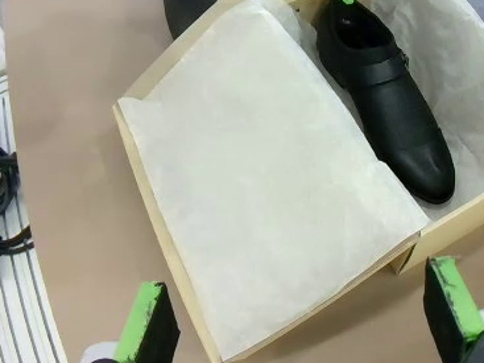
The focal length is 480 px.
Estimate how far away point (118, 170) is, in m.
0.572
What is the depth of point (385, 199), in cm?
36.0
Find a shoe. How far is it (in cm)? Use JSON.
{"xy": [360, 54], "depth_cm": 48.3}
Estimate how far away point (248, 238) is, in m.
0.425
